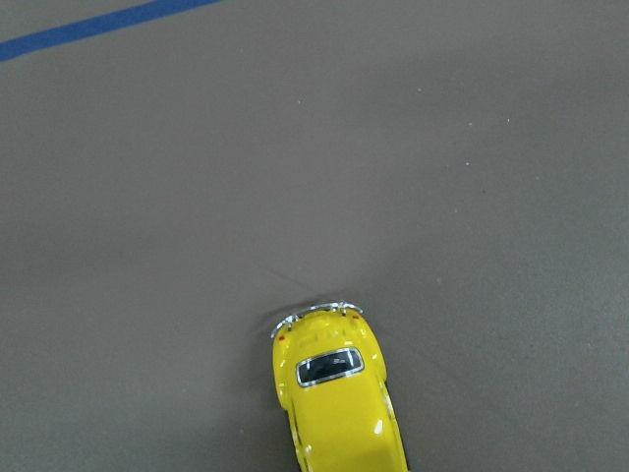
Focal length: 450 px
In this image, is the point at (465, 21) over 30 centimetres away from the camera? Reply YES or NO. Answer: NO
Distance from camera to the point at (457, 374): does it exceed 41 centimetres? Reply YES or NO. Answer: NO
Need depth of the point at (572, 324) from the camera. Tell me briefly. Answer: About 21.3 centimetres from the camera.
